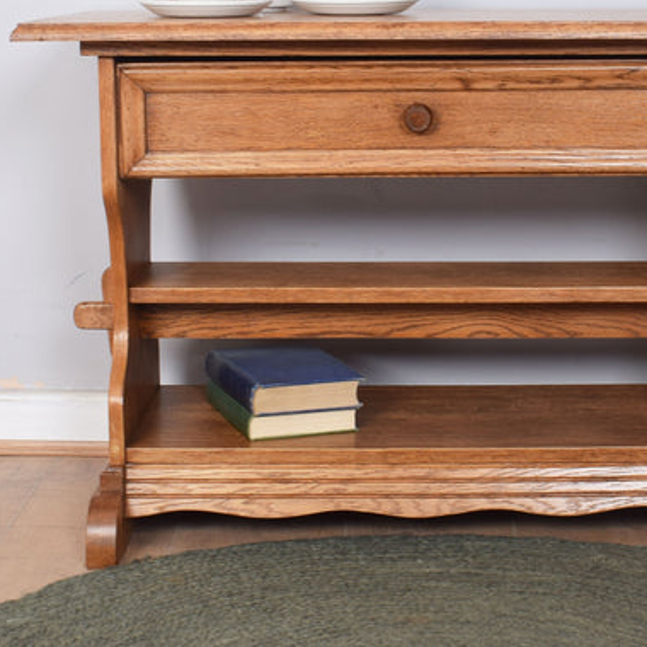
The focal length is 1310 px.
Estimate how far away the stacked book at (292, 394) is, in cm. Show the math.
Endpoints: (206, 393), (359, 385)
Physical span ≈ 22.2 cm
Span in the image = √((359 − 206)² + (393 − 385)²) = 153 px
Distance from the camera = focal length × physical span ÷ span in the image = 1310 × 22.2 ÷ 153 = 190.1 cm
